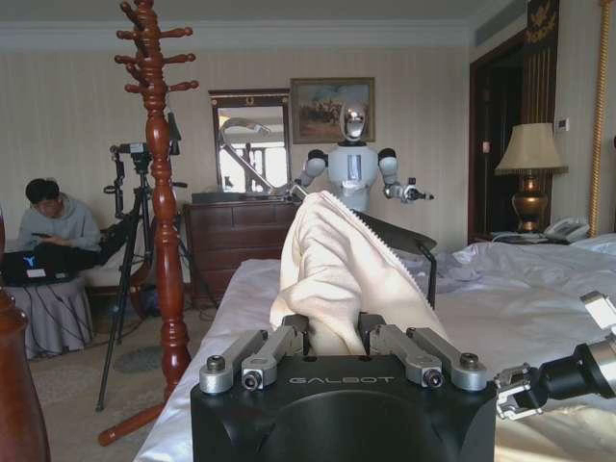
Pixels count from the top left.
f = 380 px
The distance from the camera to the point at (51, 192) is 268 centimetres.
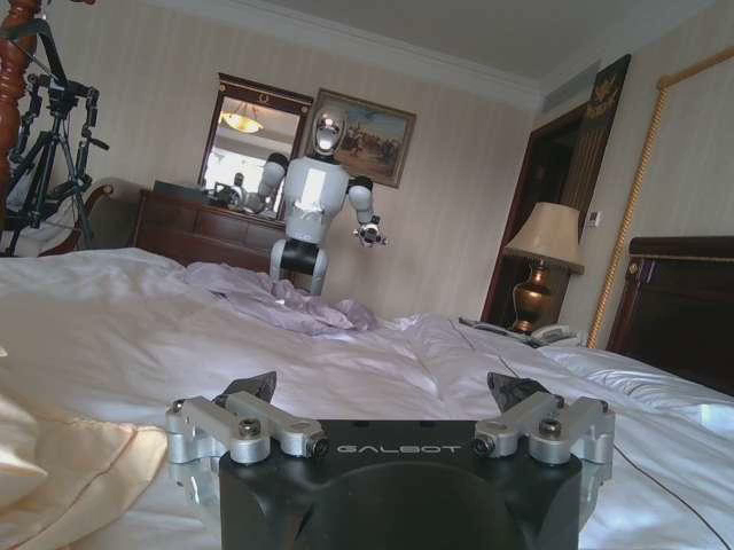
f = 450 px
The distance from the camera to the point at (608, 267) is 224 centimetres.
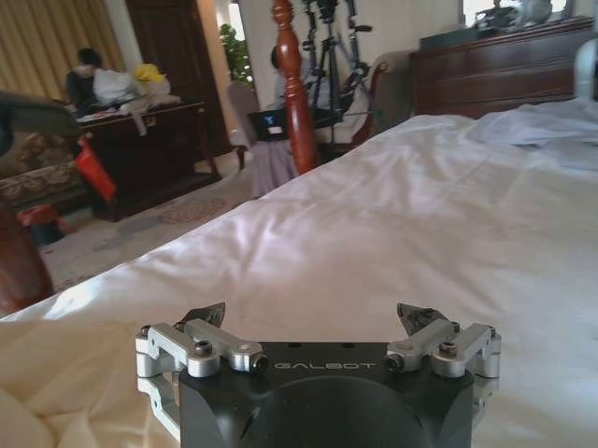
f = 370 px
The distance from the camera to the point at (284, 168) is 278 centimetres.
